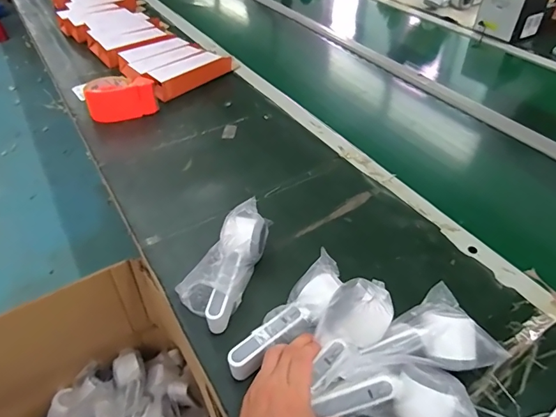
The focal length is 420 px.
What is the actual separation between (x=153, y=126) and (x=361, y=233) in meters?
0.497

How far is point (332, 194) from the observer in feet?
2.361

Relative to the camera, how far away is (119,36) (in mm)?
1077

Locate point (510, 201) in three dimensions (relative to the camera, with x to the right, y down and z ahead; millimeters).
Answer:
(1118, -39, 2029)

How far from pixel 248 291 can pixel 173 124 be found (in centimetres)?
44.9

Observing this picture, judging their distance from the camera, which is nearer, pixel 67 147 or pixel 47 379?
pixel 47 379

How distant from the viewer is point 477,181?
7.360ft

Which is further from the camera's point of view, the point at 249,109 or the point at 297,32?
the point at 297,32

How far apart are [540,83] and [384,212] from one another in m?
1.228

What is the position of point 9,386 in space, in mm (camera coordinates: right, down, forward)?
(-484, 317, 778)

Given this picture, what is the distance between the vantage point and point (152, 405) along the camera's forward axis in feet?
2.787

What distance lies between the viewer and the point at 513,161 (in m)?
2.017

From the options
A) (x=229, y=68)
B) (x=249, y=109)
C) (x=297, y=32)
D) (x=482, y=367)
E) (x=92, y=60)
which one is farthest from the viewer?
(x=297, y=32)

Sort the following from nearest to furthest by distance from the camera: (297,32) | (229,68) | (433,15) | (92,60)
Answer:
(229,68), (92,60), (433,15), (297,32)

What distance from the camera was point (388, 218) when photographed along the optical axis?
26.67 inches

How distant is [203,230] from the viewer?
2.236ft

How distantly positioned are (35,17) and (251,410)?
1.408 meters

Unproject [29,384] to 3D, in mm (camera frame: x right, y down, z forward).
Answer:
(-461, 323, 802)

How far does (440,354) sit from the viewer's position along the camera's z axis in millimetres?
466

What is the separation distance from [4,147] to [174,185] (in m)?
1.787

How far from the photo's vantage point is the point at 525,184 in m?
1.968

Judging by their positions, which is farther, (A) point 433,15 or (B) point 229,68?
(A) point 433,15

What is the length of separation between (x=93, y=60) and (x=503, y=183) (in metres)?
1.890
